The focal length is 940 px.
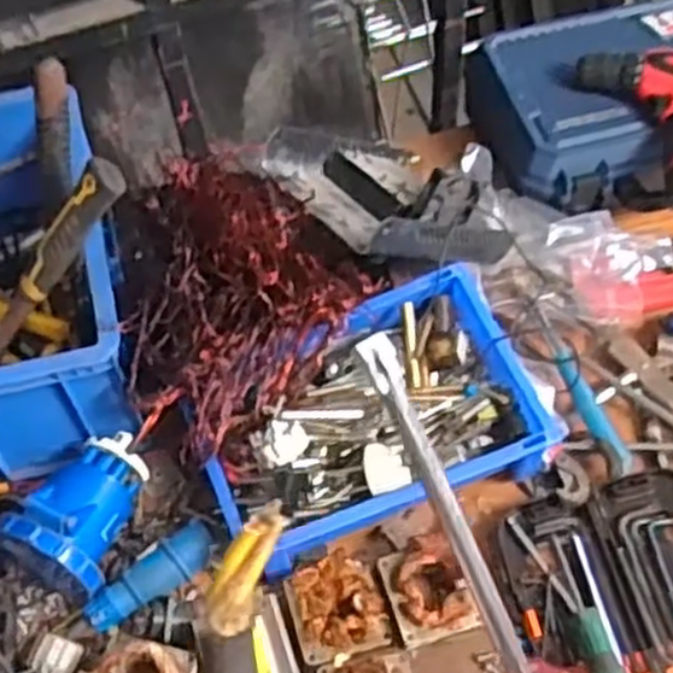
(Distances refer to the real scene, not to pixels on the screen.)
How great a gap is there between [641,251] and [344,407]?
1.328 ft

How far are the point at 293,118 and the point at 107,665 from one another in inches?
39.13

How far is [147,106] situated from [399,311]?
667 millimetres

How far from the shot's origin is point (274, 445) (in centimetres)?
85.4

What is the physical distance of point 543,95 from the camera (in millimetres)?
1100

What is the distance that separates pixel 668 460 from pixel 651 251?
0.243 m

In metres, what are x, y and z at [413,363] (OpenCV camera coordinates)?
(0.076, 0.029, 0.921)

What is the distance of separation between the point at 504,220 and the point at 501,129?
14.2 centimetres

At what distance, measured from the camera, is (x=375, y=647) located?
803 millimetres

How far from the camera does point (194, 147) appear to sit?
3.963ft

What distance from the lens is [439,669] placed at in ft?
2.699

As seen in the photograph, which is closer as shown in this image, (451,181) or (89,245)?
(89,245)

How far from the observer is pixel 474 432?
0.870 meters

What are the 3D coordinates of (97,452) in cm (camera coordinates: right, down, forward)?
(-22.6, 11.3, 89.7)

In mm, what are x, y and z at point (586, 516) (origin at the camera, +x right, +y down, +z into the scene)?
(240, 173, 873)

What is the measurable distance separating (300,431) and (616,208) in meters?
0.490

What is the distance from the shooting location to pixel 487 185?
3.397 feet

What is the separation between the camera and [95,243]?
0.865 meters

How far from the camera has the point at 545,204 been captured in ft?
3.510
